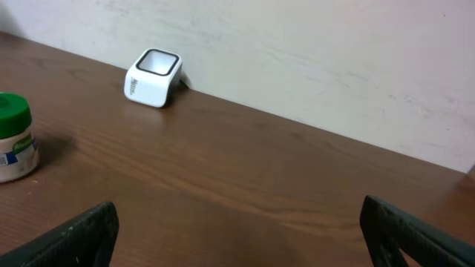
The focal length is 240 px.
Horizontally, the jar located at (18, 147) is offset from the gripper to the left.
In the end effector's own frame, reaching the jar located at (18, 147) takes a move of 234 mm left, 51 mm down and 153 mm forward.
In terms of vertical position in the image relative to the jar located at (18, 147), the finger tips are further down.
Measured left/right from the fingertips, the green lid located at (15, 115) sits 227 mm left.
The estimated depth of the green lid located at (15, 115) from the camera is 245 mm.
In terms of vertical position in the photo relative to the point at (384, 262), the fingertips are further up.
